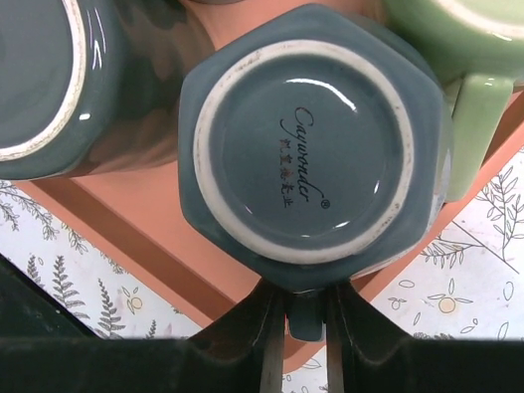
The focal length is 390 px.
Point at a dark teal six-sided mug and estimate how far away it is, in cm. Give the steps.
Position in the image: (306, 138)
Edges: (187, 220), (437, 82)
Size in pixels = √((437 - 187)² + (220 - 82)²) = 286 px
Actual size ≈ 6.3 cm
Depth = focal length × actual size / size in pixels = 390 × 6.3 / 286 = 8.6 cm
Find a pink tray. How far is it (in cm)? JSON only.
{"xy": [121, 219], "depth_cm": 21.6}
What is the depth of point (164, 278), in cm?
20.2
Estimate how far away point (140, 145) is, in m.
0.158
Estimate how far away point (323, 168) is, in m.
0.083
